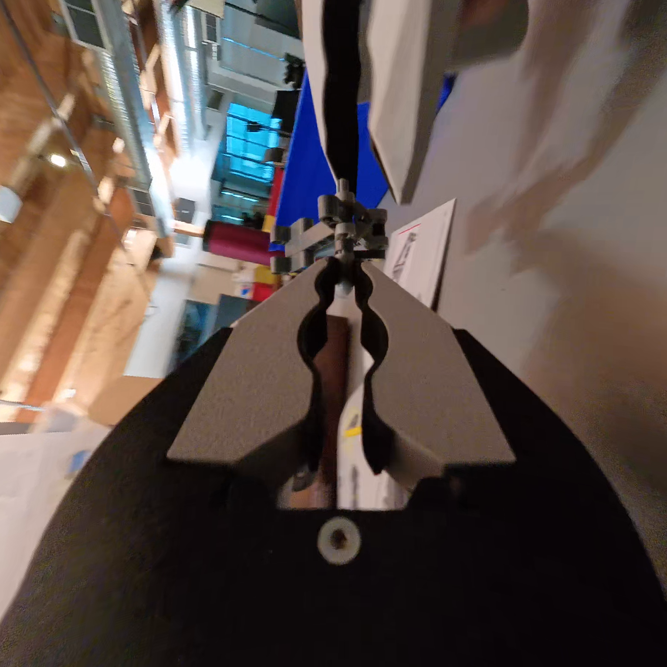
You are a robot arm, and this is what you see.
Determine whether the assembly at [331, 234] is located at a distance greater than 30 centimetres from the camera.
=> no
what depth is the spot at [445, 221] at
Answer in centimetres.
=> It's 21.4 centimetres away.
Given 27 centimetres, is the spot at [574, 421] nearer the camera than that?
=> yes
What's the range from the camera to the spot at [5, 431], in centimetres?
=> Around 51.7 centimetres.
